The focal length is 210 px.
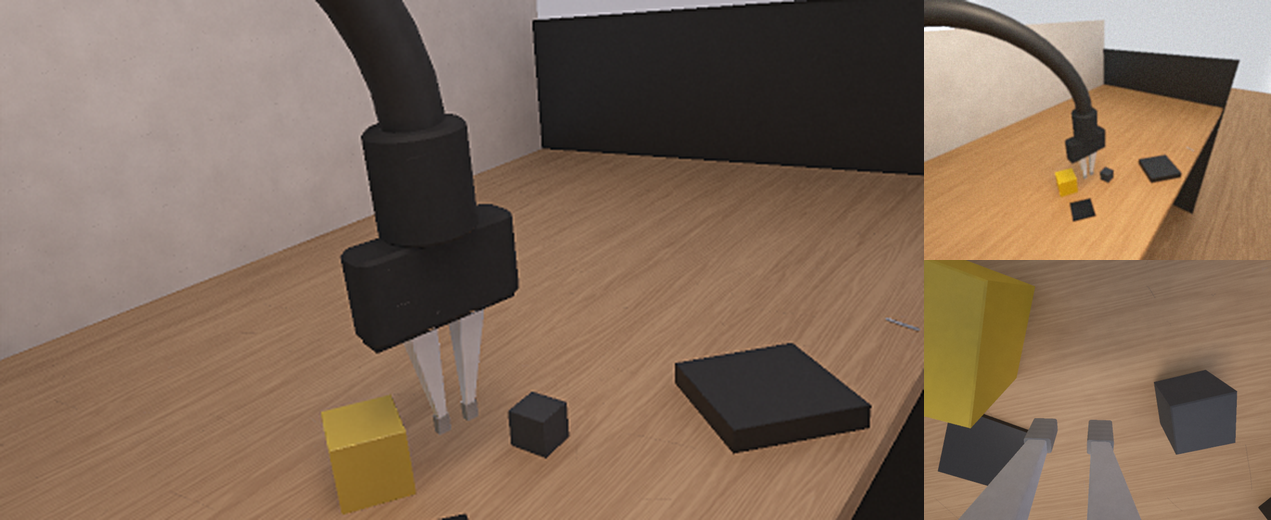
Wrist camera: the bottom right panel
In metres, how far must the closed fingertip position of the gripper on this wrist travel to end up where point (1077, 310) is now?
0.065

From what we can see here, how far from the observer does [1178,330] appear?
122mm

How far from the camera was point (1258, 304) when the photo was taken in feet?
0.383

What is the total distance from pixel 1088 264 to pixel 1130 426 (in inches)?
4.13

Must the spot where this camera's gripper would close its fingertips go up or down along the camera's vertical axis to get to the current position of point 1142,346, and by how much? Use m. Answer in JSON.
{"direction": "up", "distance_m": 0.043}

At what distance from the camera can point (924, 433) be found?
15.0 centimetres

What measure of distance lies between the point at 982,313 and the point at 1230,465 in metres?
0.197

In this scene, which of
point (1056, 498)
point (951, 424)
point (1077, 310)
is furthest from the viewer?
point (1056, 498)

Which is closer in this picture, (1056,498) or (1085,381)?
(1085,381)

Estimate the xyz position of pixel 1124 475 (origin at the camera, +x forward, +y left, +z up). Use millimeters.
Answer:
(171, -22, -71)

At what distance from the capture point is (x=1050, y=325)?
0.120 metres

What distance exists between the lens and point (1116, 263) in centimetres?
10.7

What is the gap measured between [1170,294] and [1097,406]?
0.082 m

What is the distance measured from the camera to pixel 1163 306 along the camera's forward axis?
0.116 meters

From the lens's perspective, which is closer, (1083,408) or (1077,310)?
(1077,310)

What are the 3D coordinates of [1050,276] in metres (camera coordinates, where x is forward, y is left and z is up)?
(0.109, 0.025, 0.060)

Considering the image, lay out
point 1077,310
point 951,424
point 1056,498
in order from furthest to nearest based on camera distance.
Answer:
point 1056,498
point 951,424
point 1077,310

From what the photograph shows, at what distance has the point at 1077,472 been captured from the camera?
16.9 centimetres

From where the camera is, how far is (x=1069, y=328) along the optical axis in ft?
0.396

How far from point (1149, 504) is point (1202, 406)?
125 millimetres

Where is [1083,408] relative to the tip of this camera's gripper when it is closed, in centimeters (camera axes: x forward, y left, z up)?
(4.9, -0.2, 0.4)

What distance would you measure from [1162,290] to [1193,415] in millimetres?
69

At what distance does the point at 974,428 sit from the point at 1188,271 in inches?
6.51

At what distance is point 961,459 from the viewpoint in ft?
0.514

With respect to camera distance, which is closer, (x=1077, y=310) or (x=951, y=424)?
(x=1077, y=310)

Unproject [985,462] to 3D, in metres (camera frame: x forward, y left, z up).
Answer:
(0.158, 0.086, -0.055)
